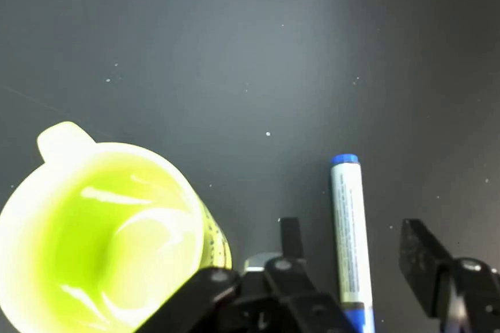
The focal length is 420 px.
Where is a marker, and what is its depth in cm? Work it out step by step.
Pixel: (352, 244)
Edge pixels: (335, 247), (367, 244)
Apparent size = sqrt((367 - 335)**2 + (247 - 244)**2) = 32 px
Physical size ~ 1.9 cm
Distance = focal length * physical size / apparent size = 420 * 1.9 / 32 = 24.9 cm
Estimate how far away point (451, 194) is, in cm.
26.9
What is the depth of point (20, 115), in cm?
29.3
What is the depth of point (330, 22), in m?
0.305
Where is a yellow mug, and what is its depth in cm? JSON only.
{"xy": [96, 247], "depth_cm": 24.9}
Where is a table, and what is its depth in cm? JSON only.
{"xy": [252, 63], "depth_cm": 29.8}
